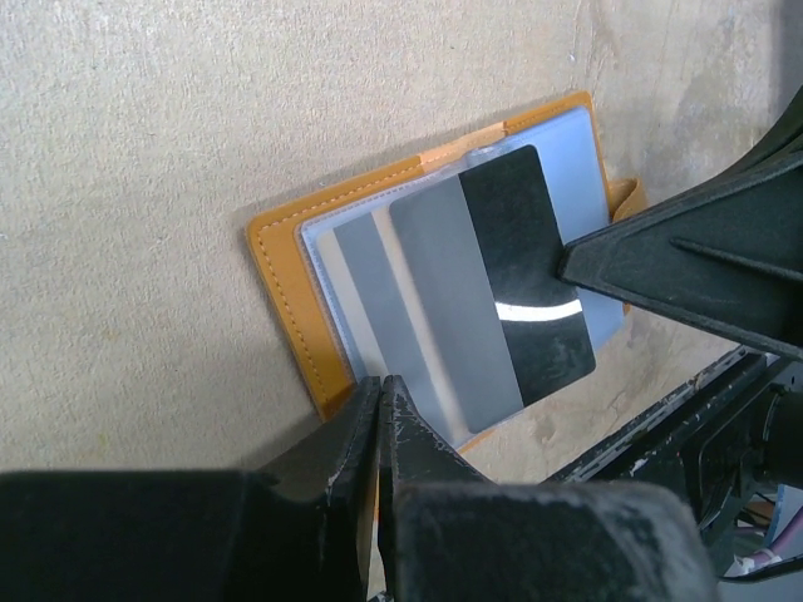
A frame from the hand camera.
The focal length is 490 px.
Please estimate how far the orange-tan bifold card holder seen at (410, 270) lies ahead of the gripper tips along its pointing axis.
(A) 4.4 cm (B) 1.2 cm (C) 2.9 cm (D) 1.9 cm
C
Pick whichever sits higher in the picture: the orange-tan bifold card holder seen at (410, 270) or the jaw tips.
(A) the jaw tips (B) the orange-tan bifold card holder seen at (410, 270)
B
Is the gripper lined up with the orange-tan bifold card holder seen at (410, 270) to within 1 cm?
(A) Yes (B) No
B
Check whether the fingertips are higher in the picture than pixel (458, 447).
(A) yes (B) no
A
